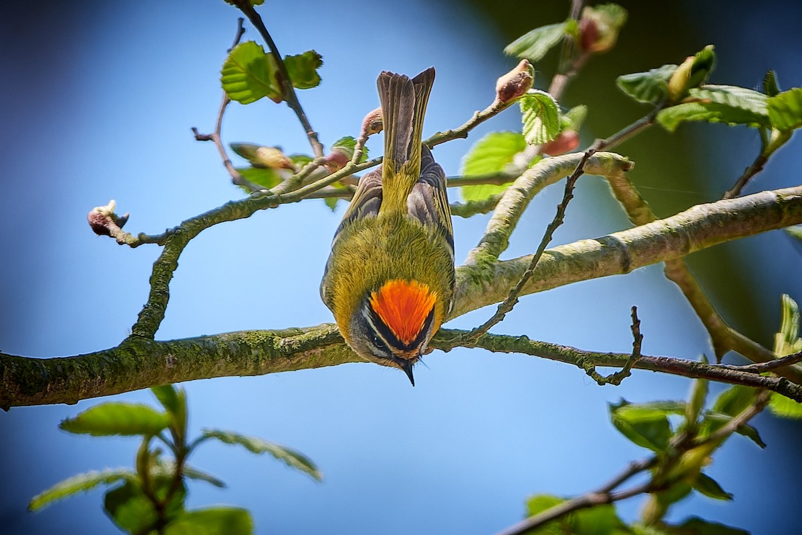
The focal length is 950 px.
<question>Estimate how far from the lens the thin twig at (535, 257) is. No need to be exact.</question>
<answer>Approximately 0.21m</answer>
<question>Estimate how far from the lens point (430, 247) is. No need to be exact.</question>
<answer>Approximately 0.27m</answer>
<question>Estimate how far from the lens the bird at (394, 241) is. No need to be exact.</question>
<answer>Approximately 0.27m</answer>
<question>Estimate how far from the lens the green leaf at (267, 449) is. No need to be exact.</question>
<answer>Approximately 0.22m</answer>
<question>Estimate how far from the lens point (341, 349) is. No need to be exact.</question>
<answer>Approximately 0.24m</answer>
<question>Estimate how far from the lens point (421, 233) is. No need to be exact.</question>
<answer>Approximately 0.27m</answer>
